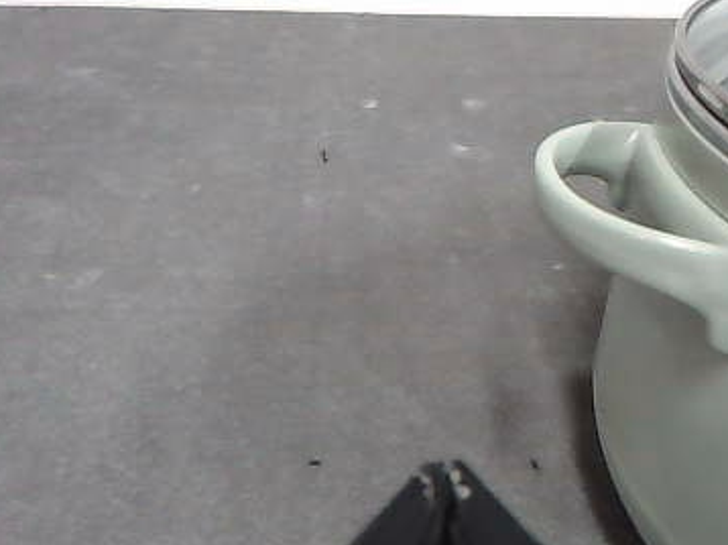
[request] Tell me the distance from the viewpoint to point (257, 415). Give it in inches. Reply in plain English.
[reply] From the lens, point (257, 415) is about 13.0in away.
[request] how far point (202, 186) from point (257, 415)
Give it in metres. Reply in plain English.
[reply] The distance from point (202, 186) to point (257, 415) is 0.189m.
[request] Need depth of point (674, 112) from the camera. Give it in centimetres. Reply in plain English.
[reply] The distance from the camera to point (674, 112) is 22.4cm.
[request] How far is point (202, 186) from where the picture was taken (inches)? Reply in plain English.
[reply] From the lens, point (202, 186) is about 19.2in away.
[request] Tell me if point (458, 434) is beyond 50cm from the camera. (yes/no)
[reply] No.
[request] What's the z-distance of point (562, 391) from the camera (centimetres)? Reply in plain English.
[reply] Point (562, 391) lies at roughly 33.9cm from the camera.
